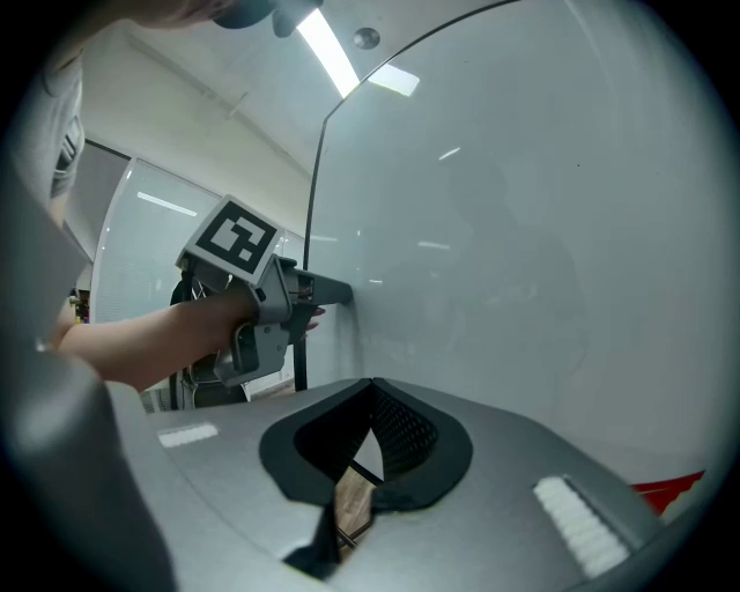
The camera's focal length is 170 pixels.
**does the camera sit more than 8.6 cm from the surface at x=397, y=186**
Yep.

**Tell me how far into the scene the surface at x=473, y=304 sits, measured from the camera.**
Depth: 13.8 cm.

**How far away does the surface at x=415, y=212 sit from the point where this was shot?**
It's roughly 18.3 cm from the lens.

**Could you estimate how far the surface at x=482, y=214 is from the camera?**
Close to 13.3 cm.

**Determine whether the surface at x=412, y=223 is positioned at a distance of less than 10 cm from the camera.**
Nope.

